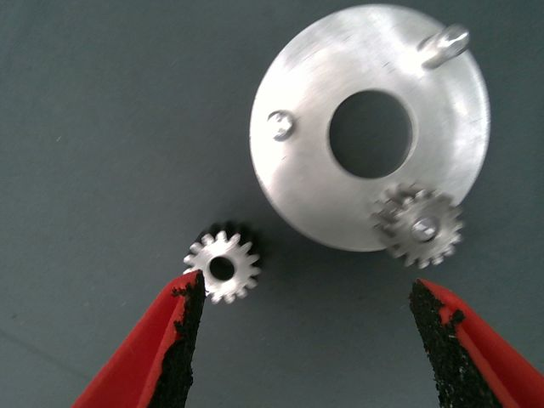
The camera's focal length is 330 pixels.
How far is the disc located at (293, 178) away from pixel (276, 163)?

13 mm.

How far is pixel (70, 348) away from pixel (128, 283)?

61 mm.

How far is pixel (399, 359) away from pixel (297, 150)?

155 mm.

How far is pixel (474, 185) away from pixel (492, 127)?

35 mm.

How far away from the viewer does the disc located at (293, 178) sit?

187 mm.

